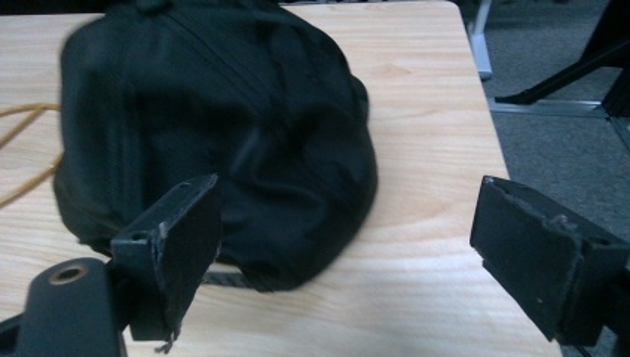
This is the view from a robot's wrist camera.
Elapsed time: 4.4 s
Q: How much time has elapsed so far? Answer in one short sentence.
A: So far, 4.4 s have elapsed.
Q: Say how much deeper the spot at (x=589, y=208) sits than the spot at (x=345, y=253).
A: approx. 677 millimeters
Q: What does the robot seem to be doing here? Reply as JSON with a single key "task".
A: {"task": "reaching toward a cap on a table, perhaps to pick it up"}
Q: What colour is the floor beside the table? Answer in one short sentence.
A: The floor is a dark bluish grey.
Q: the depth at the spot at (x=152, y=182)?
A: approx. 146 millimeters
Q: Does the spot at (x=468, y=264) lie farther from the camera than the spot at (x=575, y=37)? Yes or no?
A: no
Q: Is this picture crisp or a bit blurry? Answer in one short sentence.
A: The picture is a bit blurry and grainy.
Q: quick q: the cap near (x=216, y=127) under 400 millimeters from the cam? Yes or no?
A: yes
